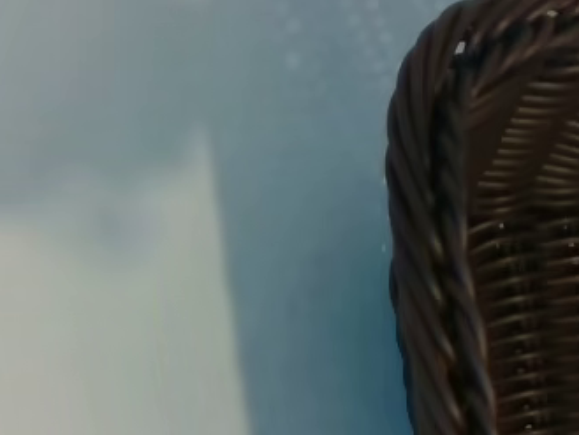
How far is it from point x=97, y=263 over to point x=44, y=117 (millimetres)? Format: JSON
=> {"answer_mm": 48}
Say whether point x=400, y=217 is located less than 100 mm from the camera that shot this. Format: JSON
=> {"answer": false}
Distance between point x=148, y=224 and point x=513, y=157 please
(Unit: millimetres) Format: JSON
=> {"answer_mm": 112}
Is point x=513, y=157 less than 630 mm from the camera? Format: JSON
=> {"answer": true}
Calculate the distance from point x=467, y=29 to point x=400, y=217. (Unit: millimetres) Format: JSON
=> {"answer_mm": 48}
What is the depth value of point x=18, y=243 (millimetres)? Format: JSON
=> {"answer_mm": 276}
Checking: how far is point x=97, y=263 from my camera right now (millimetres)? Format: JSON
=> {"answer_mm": 279}
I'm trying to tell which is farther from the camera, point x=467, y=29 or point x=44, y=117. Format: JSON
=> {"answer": "point x=44, y=117"}
